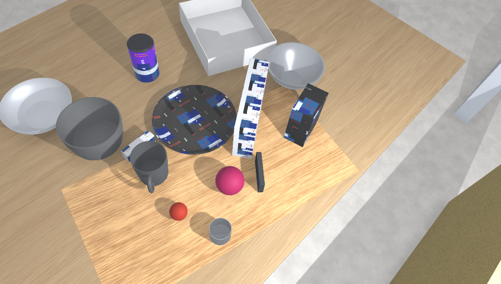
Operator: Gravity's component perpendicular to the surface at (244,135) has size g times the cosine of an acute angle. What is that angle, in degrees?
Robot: 90 deg
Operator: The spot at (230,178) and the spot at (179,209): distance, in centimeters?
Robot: 13 centimeters
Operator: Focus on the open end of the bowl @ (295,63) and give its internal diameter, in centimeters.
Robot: 15 centimeters
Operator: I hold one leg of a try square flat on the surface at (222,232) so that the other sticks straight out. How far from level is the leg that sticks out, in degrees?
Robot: 90 deg
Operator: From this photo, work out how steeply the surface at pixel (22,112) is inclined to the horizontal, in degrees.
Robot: 29 deg
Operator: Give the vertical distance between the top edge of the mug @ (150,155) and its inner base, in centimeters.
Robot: 8 centimeters
